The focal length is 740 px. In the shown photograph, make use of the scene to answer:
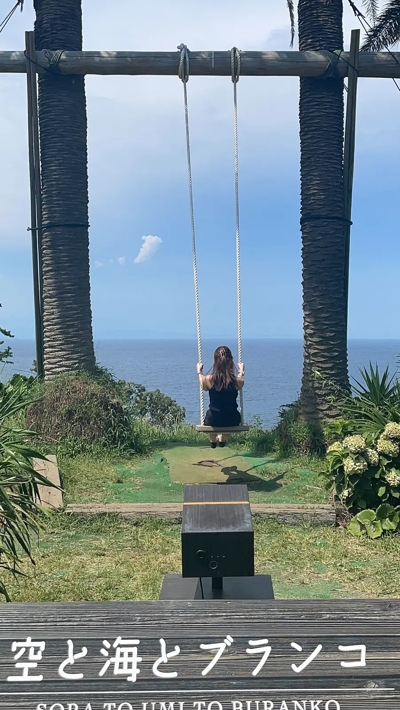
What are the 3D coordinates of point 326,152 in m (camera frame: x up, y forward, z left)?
(2.95, 10.66, -1.84)

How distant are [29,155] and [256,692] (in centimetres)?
952

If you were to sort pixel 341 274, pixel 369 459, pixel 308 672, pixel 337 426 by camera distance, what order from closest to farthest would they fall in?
pixel 308 672
pixel 369 459
pixel 337 426
pixel 341 274

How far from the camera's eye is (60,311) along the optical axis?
11.4m

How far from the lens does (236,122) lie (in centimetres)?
918

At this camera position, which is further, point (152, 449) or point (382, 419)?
point (152, 449)

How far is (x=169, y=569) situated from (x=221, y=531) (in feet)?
8.36

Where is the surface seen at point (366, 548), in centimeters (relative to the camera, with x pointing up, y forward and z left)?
(-179, 696, -154)

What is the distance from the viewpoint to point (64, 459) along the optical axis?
9646mm

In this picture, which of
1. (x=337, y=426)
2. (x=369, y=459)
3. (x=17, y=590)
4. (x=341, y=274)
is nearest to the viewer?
(x=17, y=590)

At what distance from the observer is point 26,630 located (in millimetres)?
3493

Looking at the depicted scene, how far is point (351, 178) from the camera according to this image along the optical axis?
10684mm

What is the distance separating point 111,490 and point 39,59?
651 cm

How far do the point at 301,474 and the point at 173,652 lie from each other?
20.3ft

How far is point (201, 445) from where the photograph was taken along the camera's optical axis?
11064mm

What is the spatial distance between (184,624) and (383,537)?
4.16 meters

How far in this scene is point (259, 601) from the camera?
3.50m

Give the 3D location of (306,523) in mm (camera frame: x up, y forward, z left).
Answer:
(-1727, 7702, -1091)

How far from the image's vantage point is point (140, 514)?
25.9 feet

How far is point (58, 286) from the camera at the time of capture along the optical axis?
11380mm

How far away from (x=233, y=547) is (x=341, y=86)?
8.52 metres

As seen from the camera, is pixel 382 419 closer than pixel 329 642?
No

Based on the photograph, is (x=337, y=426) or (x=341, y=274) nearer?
(x=337, y=426)
